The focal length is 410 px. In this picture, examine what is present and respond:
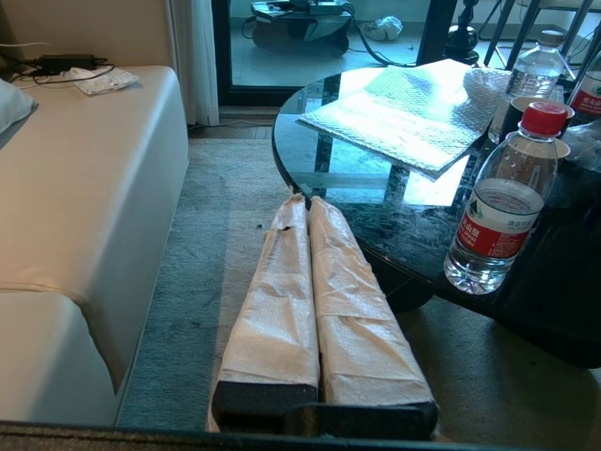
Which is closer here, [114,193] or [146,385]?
[114,193]

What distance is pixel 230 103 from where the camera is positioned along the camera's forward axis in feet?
6.53

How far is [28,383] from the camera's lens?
0.37 metres

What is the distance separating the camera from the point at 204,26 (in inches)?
60.92

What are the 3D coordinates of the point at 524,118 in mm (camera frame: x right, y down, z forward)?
(200, -96, 382)

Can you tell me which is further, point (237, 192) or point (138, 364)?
point (237, 192)

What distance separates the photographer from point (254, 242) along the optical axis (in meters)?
1.19

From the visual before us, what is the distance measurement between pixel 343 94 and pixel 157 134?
43.3 cm

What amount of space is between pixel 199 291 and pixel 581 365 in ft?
2.93

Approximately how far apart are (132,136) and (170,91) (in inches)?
11.03

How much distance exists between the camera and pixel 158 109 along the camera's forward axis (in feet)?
2.88

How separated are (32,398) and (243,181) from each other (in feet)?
3.69

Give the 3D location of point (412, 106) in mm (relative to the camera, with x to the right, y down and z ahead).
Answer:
(244, -260, 915)

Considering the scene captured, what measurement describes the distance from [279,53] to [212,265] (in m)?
1.84

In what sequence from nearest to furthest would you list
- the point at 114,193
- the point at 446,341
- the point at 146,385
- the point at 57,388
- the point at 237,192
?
the point at 57,388 < the point at 114,193 < the point at 146,385 < the point at 446,341 < the point at 237,192

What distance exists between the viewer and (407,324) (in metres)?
0.99

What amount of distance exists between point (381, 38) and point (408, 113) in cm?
243.6

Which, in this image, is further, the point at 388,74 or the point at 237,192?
the point at 237,192

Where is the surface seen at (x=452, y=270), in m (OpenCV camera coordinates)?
(0.176, 0.053, 0.485)

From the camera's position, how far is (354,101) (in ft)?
3.05

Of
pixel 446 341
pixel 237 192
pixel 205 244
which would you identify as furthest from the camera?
pixel 237 192

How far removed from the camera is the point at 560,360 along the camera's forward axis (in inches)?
37.49

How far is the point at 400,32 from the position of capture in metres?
3.14
